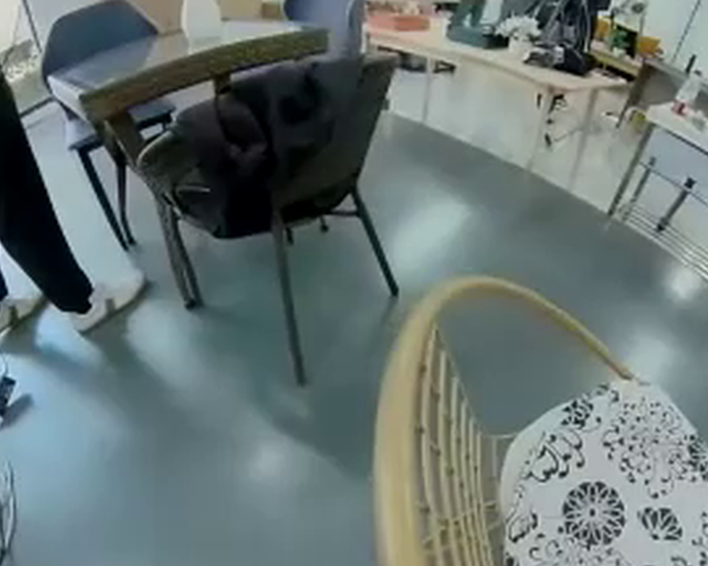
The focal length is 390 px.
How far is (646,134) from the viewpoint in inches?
56.75

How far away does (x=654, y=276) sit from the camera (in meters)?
1.369

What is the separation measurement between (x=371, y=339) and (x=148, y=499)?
0.711m

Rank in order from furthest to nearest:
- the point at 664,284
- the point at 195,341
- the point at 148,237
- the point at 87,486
the point at 148,237 → the point at 664,284 → the point at 195,341 → the point at 87,486

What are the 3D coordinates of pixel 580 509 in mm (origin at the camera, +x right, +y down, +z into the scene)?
(210, 200, 286)

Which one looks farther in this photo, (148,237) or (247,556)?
(148,237)

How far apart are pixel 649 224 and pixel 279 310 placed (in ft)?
5.898

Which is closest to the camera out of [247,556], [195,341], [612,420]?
[612,420]

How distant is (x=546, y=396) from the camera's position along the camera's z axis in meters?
0.944

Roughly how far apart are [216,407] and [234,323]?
28.8cm

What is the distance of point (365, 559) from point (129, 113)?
3.739ft

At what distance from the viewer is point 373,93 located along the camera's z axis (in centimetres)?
77.6

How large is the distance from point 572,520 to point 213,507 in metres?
0.796

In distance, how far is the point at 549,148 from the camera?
116.24 inches

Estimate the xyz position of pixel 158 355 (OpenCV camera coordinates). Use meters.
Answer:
(-0.577, 0.180, 1.149)

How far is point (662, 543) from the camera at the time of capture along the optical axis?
0.801 ft

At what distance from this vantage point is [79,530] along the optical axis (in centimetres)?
77.4

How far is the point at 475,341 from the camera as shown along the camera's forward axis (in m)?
1.100

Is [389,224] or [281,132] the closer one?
[281,132]

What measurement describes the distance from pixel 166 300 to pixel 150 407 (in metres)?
0.411

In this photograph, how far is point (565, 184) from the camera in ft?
8.119

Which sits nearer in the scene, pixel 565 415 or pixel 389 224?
pixel 565 415

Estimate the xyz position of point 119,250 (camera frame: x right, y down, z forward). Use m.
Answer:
(-0.918, -0.173, 1.579)
